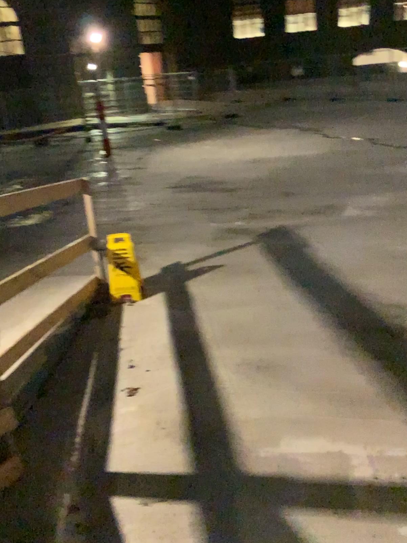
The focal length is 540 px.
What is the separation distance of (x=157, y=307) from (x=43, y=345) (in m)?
1.20

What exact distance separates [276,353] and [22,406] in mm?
1817

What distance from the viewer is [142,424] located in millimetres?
3403

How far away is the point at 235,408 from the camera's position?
11.3 ft

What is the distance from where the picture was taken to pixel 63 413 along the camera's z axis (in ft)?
11.6

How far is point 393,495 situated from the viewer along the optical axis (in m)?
2.68

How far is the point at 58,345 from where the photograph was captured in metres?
4.23

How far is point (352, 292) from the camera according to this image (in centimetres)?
476

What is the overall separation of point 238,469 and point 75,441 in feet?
3.36

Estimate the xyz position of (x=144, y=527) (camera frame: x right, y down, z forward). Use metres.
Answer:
(-0.29, 1.25, 2.64)

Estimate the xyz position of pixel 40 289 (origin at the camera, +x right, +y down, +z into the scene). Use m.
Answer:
(-1.51, 0.17, 4.99)

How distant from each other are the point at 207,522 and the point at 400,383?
5.25 feet

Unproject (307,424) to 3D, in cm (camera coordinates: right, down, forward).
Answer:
(62, 91, 323)

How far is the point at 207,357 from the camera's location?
159 inches

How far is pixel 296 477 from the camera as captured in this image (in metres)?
2.86

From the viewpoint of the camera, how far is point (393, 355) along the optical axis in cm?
379
